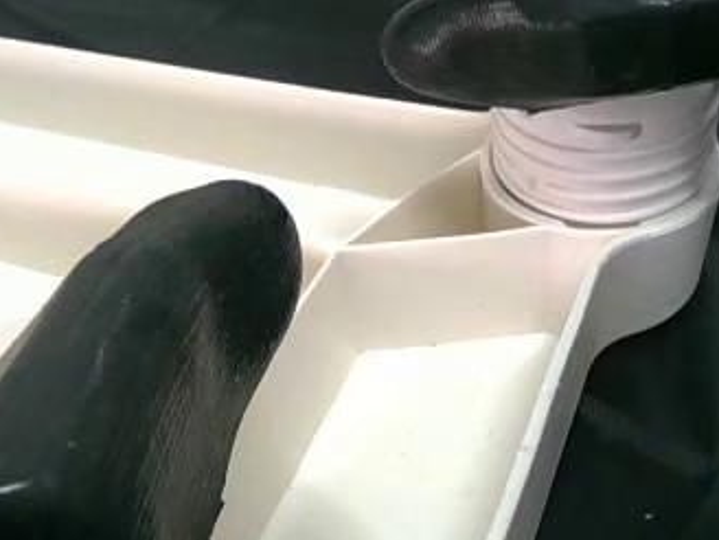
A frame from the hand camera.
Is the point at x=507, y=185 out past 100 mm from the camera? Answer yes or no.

Yes

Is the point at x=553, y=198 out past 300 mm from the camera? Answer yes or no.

No

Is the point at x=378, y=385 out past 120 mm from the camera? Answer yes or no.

Yes

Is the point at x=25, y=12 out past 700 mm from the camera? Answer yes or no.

No

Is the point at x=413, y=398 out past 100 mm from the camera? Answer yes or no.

Yes

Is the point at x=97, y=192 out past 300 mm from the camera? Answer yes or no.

No

